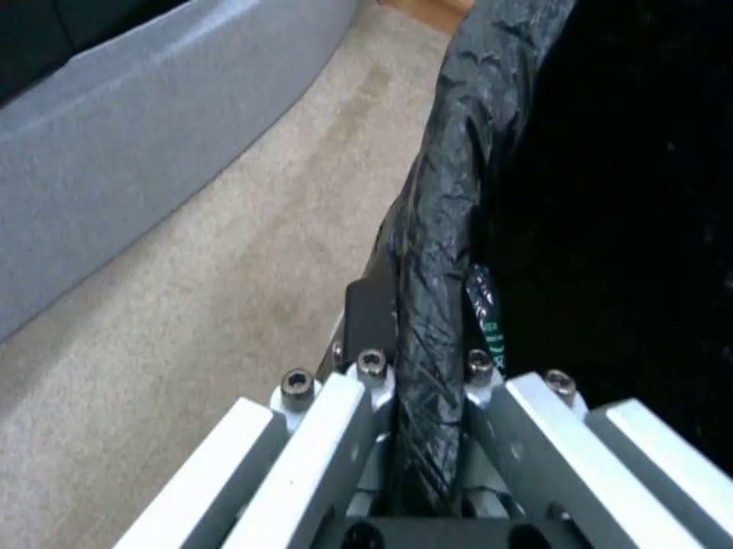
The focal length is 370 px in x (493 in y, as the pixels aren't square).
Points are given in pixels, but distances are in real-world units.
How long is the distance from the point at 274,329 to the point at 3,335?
0.977 ft

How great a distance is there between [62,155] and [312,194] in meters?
0.314

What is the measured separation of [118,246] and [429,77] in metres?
0.627

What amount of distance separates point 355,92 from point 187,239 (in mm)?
387

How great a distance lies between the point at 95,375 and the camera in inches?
16.64

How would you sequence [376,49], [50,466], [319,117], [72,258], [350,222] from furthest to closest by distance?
[376,49] > [319,117] > [350,222] > [72,258] > [50,466]

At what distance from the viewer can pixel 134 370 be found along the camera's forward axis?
0.432m

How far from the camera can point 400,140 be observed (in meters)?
0.686

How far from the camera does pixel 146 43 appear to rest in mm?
417

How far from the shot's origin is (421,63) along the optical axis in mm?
814

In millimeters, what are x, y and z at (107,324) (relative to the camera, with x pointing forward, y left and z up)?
(451, 318, -46)

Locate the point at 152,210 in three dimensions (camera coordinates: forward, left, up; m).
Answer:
(0.504, 0.293, 0.065)

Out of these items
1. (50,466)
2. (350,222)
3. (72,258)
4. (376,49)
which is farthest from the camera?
(376,49)

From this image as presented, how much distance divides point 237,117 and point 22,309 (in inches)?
12.65

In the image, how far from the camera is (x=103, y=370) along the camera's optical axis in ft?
1.400

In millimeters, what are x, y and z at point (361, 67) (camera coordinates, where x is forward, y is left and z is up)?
(771, 11, 322)

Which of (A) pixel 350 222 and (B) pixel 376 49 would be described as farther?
(B) pixel 376 49

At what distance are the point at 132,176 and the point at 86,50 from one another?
0.365 feet

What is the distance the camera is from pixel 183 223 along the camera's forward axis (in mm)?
534

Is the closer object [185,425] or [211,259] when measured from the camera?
[185,425]

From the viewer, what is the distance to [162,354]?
0.445 metres

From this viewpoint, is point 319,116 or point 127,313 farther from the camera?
point 319,116

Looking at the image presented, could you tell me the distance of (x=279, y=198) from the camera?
1.907 ft
